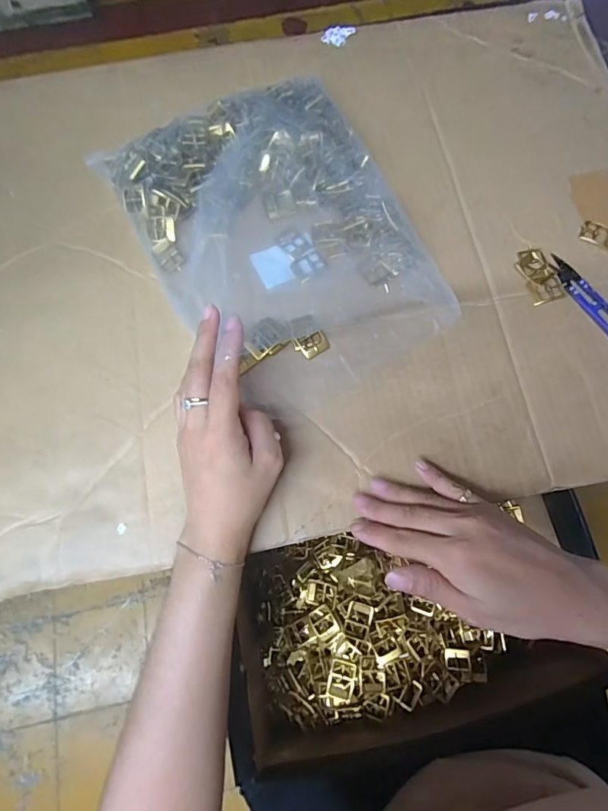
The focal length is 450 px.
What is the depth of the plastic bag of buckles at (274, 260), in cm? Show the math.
Opposite edges: (189, 114), (350, 384)
Actual size ~ 28.6 cm
Size in pixels = sqrt((350 - 189)**2 + (384 - 114)**2) = 314 px
Depth = focal length * actual size / size in pixels = 450 * 28.6 / 314 = 41.0 cm
